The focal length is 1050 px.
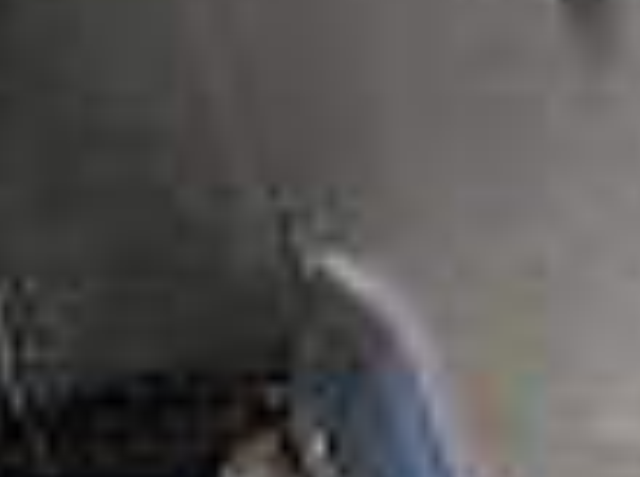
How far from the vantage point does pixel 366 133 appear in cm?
38.3

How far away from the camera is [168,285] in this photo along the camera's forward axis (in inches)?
18.62

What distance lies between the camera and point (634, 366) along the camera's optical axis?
0.371 metres

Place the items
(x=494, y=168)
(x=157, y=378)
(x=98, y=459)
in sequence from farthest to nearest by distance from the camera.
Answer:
(x=157, y=378) → (x=98, y=459) → (x=494, y=168)

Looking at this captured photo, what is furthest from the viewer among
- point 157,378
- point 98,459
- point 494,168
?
point 157,378

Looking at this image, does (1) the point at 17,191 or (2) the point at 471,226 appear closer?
(2) the point at 471,226

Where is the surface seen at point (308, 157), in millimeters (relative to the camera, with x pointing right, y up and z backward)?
(-5, 31, -394)

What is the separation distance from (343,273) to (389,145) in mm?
52

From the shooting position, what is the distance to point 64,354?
510mm

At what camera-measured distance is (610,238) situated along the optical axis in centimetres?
36.3

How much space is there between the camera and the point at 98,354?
501 mm

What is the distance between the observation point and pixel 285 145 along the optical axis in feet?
1.298

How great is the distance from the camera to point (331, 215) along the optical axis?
15.54 inches

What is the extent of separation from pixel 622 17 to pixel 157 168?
211 mm

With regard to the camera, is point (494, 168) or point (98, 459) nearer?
point (494, 168)

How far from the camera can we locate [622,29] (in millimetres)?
345

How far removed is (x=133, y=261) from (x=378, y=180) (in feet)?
0.479

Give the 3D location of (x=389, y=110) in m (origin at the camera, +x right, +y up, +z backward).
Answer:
(0.024, 0.046, -0.378)

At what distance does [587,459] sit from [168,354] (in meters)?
0.191

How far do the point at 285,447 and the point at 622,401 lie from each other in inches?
4.65

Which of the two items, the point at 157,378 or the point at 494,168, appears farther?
the point at 157,378

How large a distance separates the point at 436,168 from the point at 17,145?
0.224 m

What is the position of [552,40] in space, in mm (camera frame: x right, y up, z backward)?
(76, 66, -353)
